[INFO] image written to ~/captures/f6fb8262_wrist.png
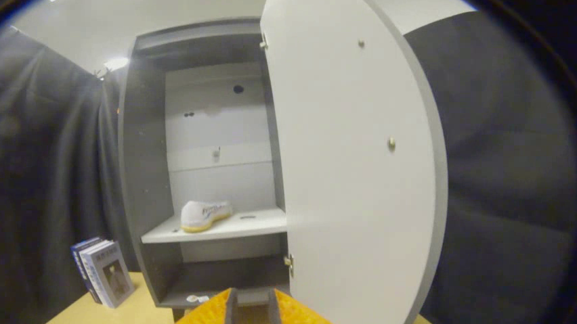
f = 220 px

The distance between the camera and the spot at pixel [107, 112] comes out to 0.622 m.
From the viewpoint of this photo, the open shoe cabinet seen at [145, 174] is 0.477 m away.
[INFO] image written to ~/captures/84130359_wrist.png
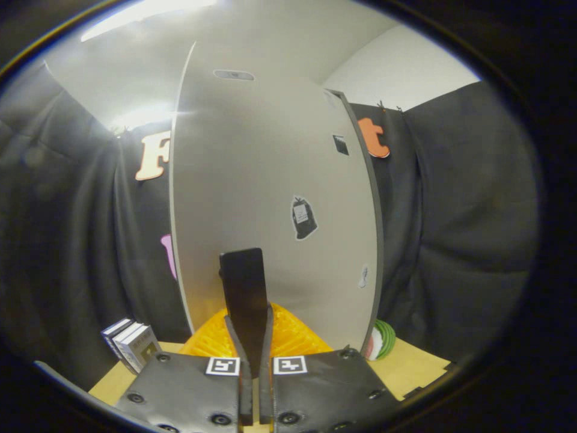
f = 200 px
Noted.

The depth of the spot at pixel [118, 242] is 0.545 m.
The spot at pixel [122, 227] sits 0.558 m from the camera.
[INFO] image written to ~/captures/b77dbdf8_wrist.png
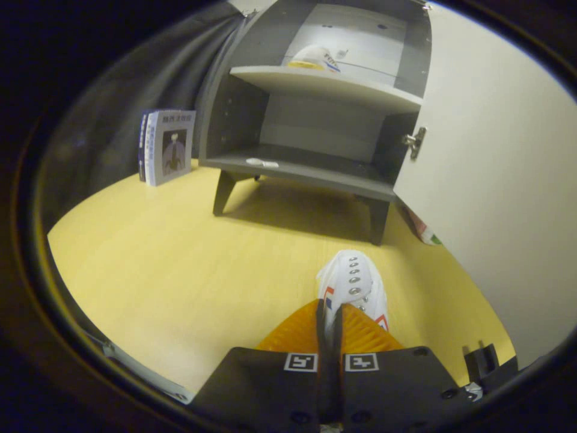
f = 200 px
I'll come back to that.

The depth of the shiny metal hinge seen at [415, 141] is 0.225 m.
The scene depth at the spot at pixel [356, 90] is 0.266 m.
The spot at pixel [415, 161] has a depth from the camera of 0.229 m.
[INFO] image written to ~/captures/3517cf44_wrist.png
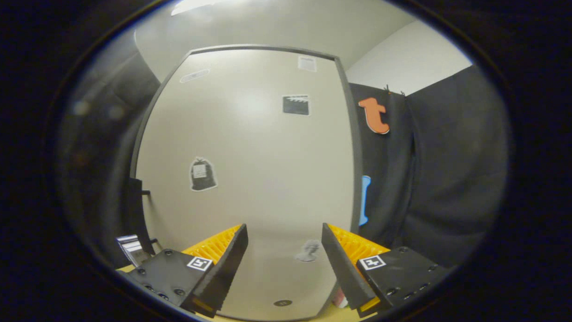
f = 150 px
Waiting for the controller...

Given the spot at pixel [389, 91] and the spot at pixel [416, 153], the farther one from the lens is the spot at pixel [389, 91].
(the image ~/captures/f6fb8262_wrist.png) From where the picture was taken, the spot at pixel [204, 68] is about 0.721 m away.
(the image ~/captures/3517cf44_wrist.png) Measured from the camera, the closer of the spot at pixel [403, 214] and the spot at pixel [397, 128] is the spot at pixel [403, 214].
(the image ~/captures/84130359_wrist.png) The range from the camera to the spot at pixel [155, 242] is 0.588 m.
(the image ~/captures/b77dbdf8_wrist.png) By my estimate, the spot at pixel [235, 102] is 0.305 m from the camera.
